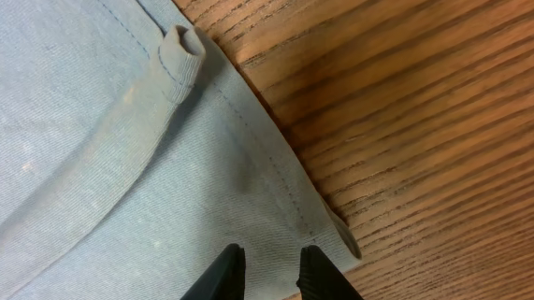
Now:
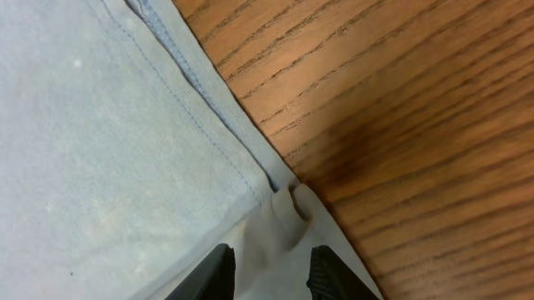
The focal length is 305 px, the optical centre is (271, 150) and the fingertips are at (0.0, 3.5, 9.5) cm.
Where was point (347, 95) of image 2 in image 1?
out of view
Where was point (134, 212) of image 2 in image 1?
[5, 94]
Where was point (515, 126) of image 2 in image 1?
out of view
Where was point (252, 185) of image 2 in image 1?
[146, 45]
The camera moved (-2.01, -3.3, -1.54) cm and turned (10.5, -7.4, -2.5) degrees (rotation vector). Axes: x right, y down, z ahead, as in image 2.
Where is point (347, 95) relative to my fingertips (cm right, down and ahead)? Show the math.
Match in image 1: out of view, so can't triangulate
Depth by eye ≈ 12.0 cm
Right of the camera = (x − centre x) × depth / focal length = (347 − 271) × 12.0 / 305 = 3.0 cm
Down from the camera = (y − centre y) × depth / focal length = (95 − 150) × 12.0 / 305 = -2.2 cm
From the fingertips = (right, down, depth) − fingertips = (3.0, -2.2, 12.0) − (0.0, 3.5, 9.5) = (3.0, -5.7, 2.5) cm
Between the fingers? no
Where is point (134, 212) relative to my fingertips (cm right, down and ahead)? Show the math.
Match in image 1: (5, 94)
Lens distortion: small
Without the rotation = (5, 94) rotated by (-10.5, 7.4, 2.5) degrees = (73, 144)
Parallax in y = 144 − 212 = -68 px
Pixels from centre = 144 − 150 = -6 px
Depth = (focal length × move down − pixels from centre × move ahead) / parallax = (305 × (-3.3) − (-6) × (-1.54)) / (-68) = (-1006.5 − 9.24) / (-68) = -1015.74 / (-68) = 14.9 cm
Right of the camera = (x − centre x) × depth / focal length = (134 − 271) × 14.9 / 305 = -6.7 cm
Down from the camera = (y − centre y) × depth / focal length = (212 − 150) × 14.9 / 305 = 3.0 cm
From the fingertips = (right, down, depth) − fingertips = (-6.7, 3.0, 14.9) − (0.0, 3.5, 9.5) = (-6.7, -0.5, 5.4) cm
Between the fingers? no
